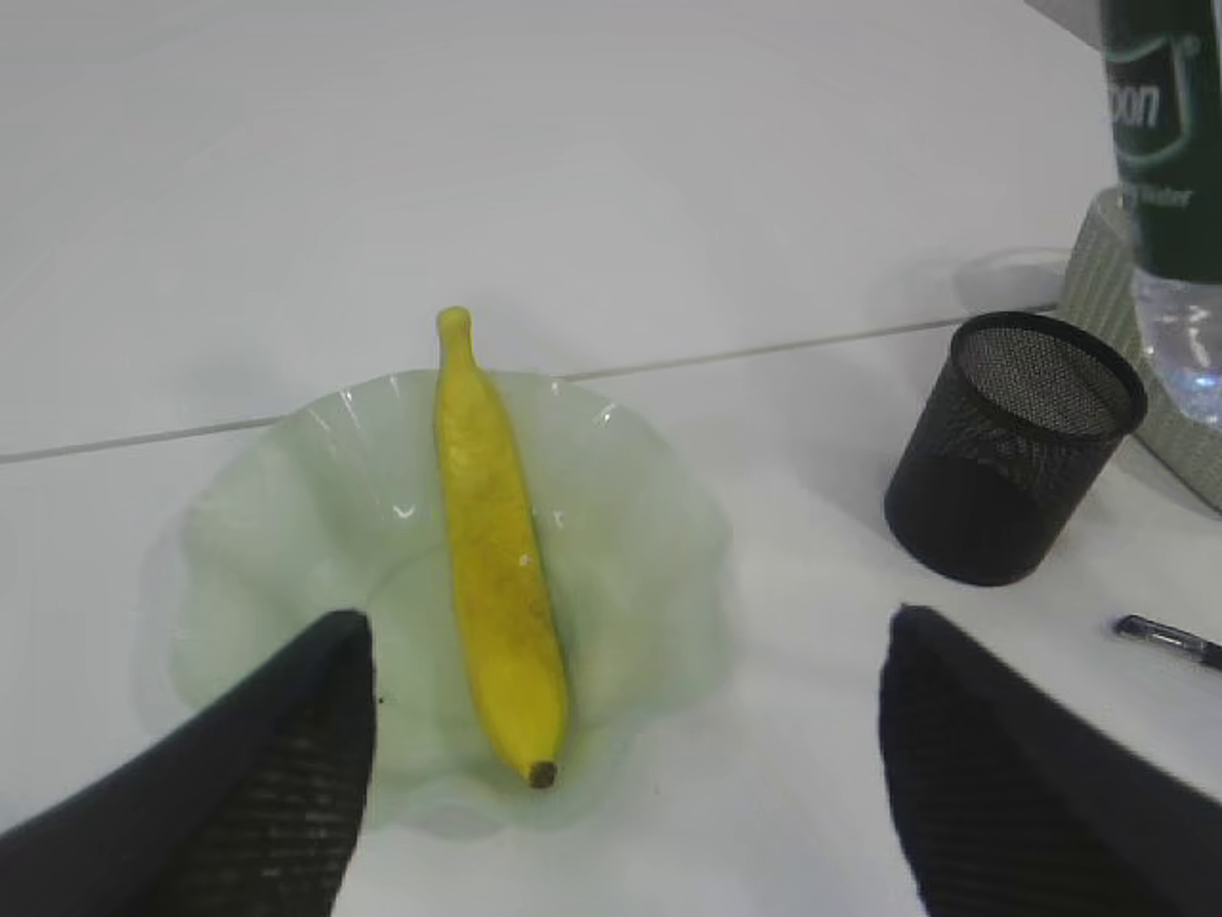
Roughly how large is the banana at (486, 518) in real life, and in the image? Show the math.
Physical size ≈ 19.6 cm
Opposite edges: (447, 310), (537, 787)
Size in pixels = sqrt((537 - 447)^2 + (787 - 310)^2) = 485 px
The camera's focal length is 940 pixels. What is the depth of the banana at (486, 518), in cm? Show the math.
Distance = focal length * physical size / size in pixels = 940 * 19.6 / 485 = 38.0 cm
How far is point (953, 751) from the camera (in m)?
0.097
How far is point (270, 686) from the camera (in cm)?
9.7
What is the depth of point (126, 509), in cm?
43.7
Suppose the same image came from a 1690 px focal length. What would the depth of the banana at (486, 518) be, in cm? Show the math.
Distance = focal length * physical size / size in pixels = 1690 * 19.6 / 485 = 68.3 cm
